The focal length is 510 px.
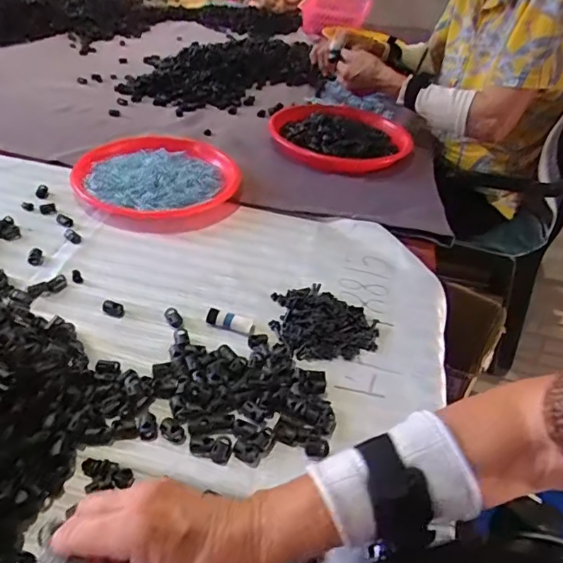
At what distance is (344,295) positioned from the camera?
1.867ft

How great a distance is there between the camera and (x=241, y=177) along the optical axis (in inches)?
28.54

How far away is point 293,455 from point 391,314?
7.84 inches

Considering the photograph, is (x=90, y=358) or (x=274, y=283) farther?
(x=274, y=283)

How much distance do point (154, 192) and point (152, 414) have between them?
337 millimetres

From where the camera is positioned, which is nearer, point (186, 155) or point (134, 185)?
point (134, 185)

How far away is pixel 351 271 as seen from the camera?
1.961 feet

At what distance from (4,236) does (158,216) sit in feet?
0.579

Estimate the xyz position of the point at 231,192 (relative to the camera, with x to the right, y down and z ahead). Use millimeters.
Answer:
(-69, -123, 703)

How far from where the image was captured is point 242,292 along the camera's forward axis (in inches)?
22.20

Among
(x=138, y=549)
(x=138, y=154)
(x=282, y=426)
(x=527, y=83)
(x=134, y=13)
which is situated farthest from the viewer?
(x=134, y=13)

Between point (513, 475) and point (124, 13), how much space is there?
1.271 meters

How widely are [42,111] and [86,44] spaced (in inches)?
12.24

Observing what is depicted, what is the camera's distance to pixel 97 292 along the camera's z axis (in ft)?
1.784

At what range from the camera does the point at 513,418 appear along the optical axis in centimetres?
30.2

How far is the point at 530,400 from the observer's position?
0.301 meters

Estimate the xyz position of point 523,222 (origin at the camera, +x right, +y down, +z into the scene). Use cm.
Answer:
(39.4, -9.6, 83.4)

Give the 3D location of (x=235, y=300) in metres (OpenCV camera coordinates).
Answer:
(-0.050, 0.021, 0.552)

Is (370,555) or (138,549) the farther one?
(370,555)

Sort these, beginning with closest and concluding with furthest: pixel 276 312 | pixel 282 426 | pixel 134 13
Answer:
pixel 282 426 → pixel 276 312 → pixel 134 13

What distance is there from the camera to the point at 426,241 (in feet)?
2.124

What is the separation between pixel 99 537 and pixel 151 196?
461mm

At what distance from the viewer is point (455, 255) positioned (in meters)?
0.930
